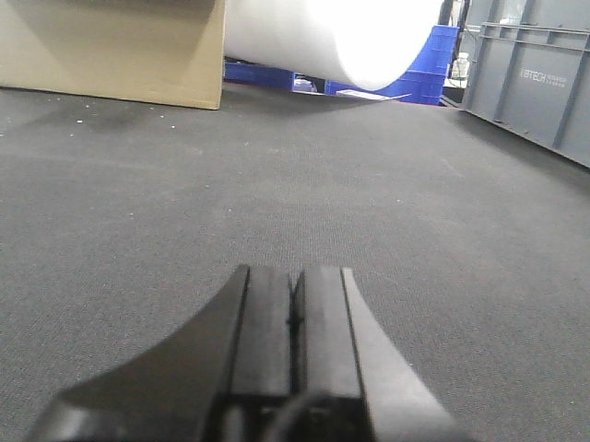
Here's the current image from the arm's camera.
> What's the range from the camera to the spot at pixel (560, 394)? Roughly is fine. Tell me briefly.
It's roughly 30 cm from the lens.
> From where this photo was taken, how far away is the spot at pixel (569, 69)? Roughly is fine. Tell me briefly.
I'd say 85 cm.
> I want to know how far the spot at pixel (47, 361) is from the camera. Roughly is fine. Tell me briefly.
The spot at pixel (47, 361) sits about 27 cm away.
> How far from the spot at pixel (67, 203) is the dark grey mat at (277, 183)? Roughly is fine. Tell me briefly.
Estimated: 25 cm.
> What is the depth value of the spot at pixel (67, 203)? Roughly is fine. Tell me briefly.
Its depth is about 47 cm.
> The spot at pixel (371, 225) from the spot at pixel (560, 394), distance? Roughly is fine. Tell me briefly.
Close to 25 cm.
